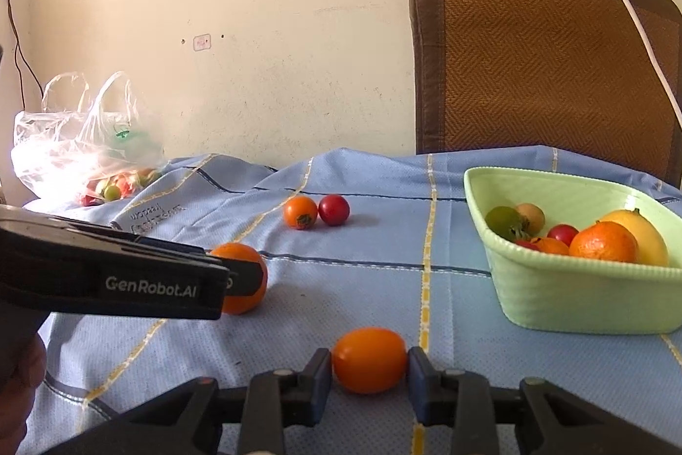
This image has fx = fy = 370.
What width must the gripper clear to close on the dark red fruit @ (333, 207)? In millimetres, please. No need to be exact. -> It's about 26 millimeters across.
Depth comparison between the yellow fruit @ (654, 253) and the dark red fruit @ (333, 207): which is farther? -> the dark red fruit
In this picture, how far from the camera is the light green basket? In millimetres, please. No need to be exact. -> That's 158 millimeters.
